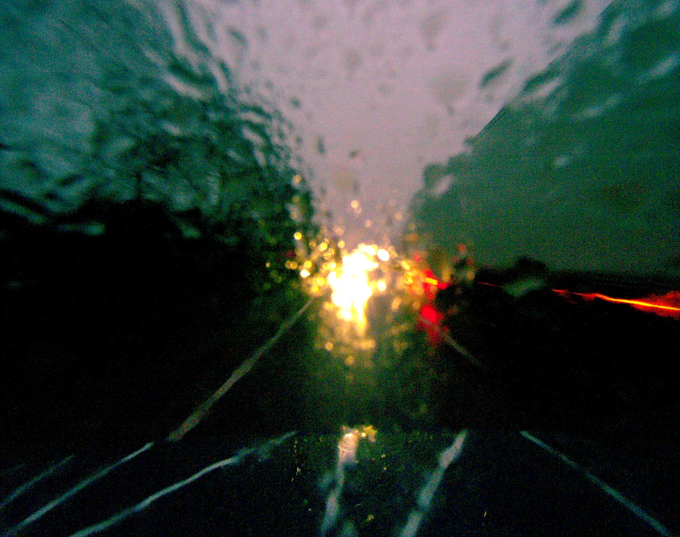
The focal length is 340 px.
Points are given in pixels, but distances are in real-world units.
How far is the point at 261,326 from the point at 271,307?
12.7 ft

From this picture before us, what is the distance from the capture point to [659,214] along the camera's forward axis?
2.60m

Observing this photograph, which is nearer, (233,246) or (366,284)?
(366,284)

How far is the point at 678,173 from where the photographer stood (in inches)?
95.3

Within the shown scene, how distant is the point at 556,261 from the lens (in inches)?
152

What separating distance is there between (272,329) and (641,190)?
785 centimetres

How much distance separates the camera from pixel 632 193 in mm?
2844

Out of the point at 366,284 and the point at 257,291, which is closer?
the point at 257,291

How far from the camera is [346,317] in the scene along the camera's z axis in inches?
384

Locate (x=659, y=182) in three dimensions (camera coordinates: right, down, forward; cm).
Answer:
(258, -69, 260)

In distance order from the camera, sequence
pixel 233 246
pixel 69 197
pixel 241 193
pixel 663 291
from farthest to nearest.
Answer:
pixel 233 246 → pixel 241 193 → pixel 69 197 → pixel 663 291

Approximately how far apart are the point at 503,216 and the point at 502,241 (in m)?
0.43

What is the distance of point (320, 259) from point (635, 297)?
6180 centimetres

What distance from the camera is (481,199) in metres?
6.32

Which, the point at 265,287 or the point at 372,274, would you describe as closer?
the point at 265,287

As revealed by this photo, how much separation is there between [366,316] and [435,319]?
1939mm

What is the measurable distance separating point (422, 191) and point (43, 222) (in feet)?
38.2

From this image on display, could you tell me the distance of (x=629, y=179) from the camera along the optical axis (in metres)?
2.83

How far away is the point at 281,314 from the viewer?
11.6 meters

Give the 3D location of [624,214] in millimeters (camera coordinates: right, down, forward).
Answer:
(2593, -487, 2954)

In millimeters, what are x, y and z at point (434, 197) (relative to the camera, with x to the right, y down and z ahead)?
(2890, -2161, 10096)

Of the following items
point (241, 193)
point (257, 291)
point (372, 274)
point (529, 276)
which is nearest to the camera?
point (529, 276)

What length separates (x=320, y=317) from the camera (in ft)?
32.3
